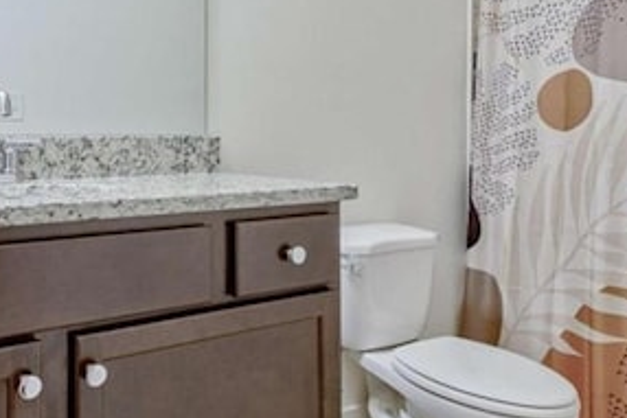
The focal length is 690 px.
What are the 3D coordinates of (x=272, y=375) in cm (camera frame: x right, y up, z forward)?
(-9, -32, 139)

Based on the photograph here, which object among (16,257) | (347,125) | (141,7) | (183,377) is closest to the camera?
(16,257)

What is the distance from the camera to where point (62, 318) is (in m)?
1.09

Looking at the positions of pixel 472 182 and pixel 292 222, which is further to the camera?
pixel 472 182

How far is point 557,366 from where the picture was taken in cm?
236

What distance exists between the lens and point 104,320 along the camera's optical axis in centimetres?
114

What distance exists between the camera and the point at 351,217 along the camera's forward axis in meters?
2.19

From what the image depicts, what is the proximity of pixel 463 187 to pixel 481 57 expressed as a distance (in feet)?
1.51

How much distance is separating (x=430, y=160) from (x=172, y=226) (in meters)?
1.38

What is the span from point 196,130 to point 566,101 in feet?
3.90

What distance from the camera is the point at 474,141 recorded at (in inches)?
97.3

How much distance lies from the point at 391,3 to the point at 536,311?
1.10m

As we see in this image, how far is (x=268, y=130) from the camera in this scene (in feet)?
6.45

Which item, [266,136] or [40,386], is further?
[266,136]

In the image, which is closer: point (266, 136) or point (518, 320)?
point (266, 136)

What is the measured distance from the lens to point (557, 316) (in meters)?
2.34

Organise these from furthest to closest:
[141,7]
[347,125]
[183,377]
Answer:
[347,125], [141,7], [183,377]

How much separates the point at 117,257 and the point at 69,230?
99mm

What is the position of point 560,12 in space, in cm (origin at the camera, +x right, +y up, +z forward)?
(77, 63, 226)

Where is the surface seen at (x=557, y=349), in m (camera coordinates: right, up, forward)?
(0.74, -0.42, 2.35)

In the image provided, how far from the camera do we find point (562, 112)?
7.46 ft

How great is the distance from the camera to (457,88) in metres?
2.48

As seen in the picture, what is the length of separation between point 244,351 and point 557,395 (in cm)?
83
